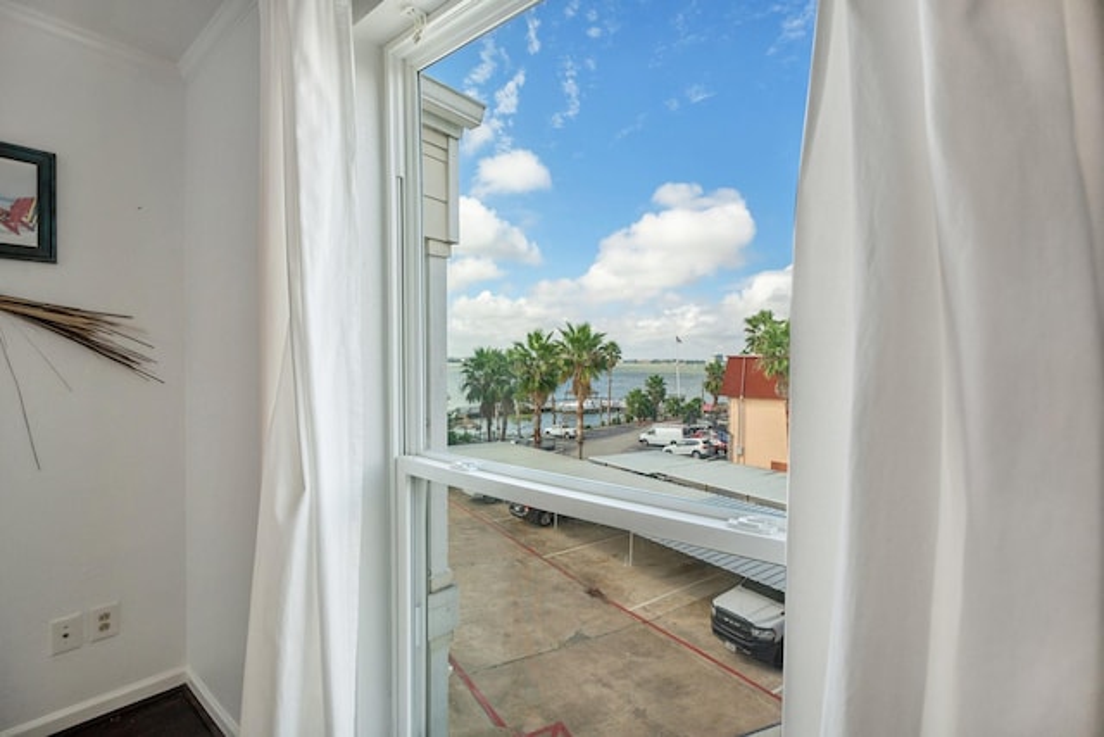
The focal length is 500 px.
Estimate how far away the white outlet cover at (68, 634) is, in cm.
170.9
